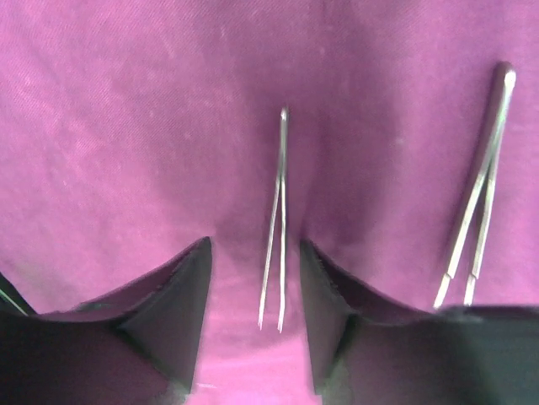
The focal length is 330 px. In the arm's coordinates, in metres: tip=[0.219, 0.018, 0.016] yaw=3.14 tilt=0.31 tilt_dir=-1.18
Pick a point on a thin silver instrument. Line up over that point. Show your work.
Thin silver instrument: pixel (482, 186)
Spot straight below the gripper: (257, 239)
Offset right in the picture ~ 0.083 m
Offset up in the picture ~ 0.037 m
Picture right, in the arm's axes = (cos(yaw), sin(yaw)) = (cos(3.14), sin(3.14)) = (-1.000, 0.002)
Picture up, in the arm's axes = (-sin(yaw), cos(yaw)) = (-0.002, -1.000)
Move = offset right * picture right + offset up * picture up = 0.083 * (-1.000, 0.002) + 0.037 * (-0.002, -1.000) = (-0.083, -0.037) m
Target = tip + move = (0.219, 0.018) + (-0.083, -0.037) = (0.136, -0.019) m
Distance to move = sqrt((-0.083)**2 + (-0.037)**2) = 0.091 m
Lined up before moving (within 0.02 m)? 0.091 >= 0.02, so no
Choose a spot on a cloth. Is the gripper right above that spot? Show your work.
Cloth: pixel (141, 105)
Spot straight below the gripper: (257, 239)
Offset right in the picture ~ -0.043 m
Offset up in the picture ~ 0.060 m
Picture right, in the arm's axes = (cos(yaw), sin(yaw)) = (cos(3.14), sin(3.14)) = (-1.000, 0.002)
Picture up, in the arm's axes = (-sin(yaw), cos(yaw)) = (-0.002, -1.000)
Move = offset right * picture right + offset up * picture up = -0.043 * (-1.000, 0.002) + 0.060 * (-0.002, -1.000) = (0.043, -0.060) m
Target = tip + move = (0.219, 0.018) + (0.043, -0.060) = (0.262, -0.042) m
Distance to move = sqrt(0.043**2 + (-0.060)**2) = 0.074 m
Lined up (within 0.02 m)? 0.074 >= 0.02, so no
